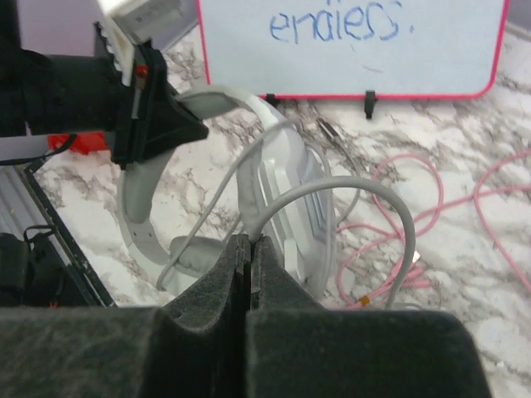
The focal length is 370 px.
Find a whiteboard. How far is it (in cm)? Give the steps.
Position in the image: (299, 43)
Edges: (203, 44), (500, 44)
Apparent size = 500 − 203 = 297 px
Real size ≈ 41.7 cm
Depth = focal length × real size ÷ apparent size = 370 × 41.7 ÷ 297 = 51.9 cm
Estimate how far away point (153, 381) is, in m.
0.034
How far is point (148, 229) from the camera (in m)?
0.344
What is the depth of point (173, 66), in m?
0.703
